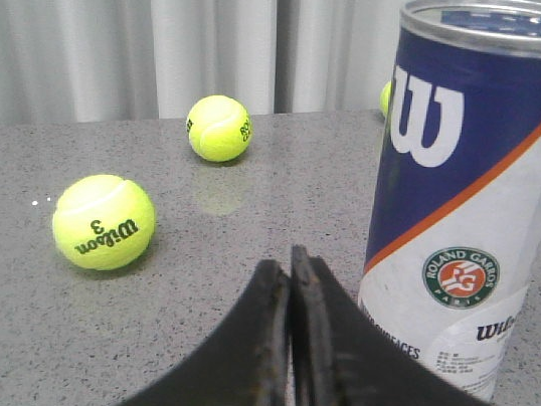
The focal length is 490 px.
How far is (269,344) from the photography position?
0.08 m

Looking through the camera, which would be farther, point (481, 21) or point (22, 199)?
point (22, 199)

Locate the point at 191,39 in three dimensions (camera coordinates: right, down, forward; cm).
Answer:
(-9.4, -19.5, 58.6)

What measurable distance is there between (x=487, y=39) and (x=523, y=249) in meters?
0.08

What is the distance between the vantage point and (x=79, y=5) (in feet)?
1.74

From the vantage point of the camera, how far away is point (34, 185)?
47.4 centimetres

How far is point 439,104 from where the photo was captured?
165mm

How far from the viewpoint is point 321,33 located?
0.61 m

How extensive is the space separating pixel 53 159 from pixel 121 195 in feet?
0.70

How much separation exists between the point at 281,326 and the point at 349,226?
0.34 meters

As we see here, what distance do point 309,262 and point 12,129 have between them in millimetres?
568

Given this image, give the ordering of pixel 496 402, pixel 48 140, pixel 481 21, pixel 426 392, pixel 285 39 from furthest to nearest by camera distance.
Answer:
pixel 285 39 > pixel 48 140 > pixel 496 402 > pixel 481 21 > pixel 426 392

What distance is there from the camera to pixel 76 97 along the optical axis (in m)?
0.59

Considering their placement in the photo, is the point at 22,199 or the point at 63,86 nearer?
the point at 22,199

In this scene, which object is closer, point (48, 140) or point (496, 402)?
point (496, 402)

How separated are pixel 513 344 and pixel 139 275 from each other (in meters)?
0.26

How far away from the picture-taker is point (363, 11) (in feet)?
2.07

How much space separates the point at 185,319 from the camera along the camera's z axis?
0.33 m

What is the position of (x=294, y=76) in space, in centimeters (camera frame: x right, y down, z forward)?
(3.1, -16.6, 64.2)

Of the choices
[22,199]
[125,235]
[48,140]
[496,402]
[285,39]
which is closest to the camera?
[496,402]

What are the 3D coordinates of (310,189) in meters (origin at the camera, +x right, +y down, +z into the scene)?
(0.039, -0.013, 0.479)

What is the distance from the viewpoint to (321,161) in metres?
0.53

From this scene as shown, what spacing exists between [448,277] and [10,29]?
0.56m
